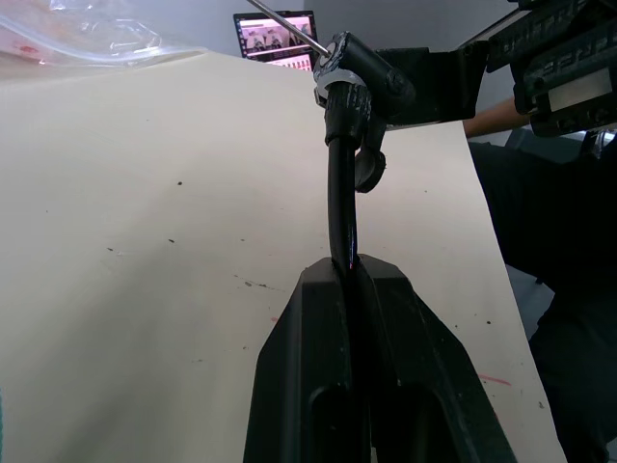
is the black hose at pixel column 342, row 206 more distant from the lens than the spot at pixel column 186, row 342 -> No
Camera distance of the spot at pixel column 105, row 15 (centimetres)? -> 52.4 centimetres
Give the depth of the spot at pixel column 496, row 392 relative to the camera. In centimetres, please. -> 18.4 centimetres
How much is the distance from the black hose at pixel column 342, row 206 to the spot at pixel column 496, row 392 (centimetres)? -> 15.1 centimetres
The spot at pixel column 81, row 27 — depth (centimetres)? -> 47.9 centimetres
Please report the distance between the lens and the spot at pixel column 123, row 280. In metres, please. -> 0.198 metres
